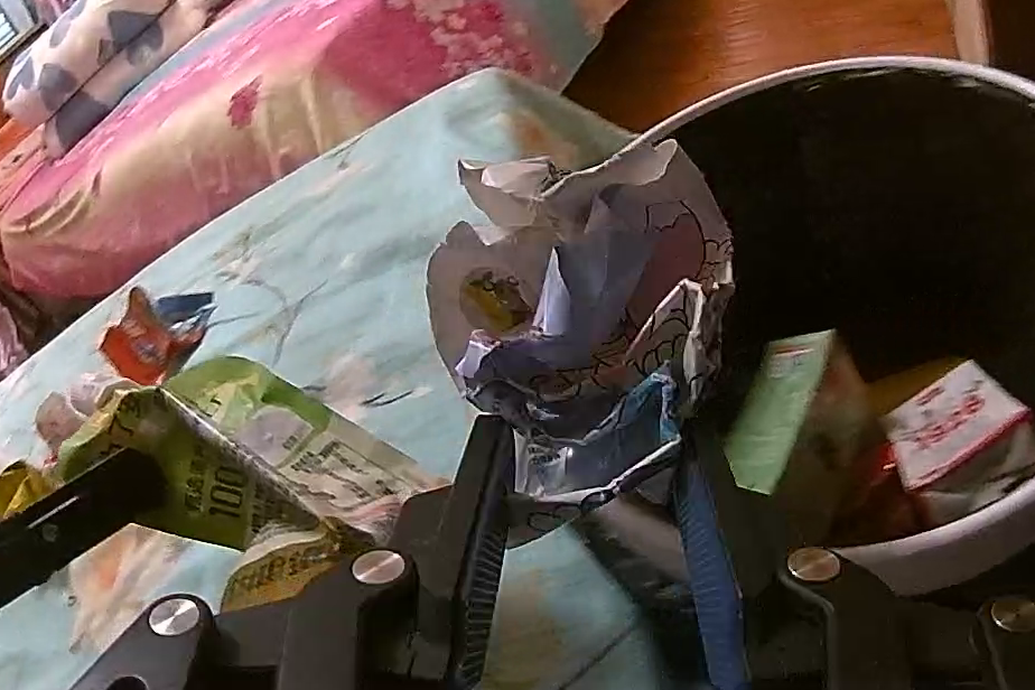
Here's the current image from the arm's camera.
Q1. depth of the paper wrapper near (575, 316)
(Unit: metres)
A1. 0.116 m

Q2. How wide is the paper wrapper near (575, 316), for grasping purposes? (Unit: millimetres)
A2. 53 mm

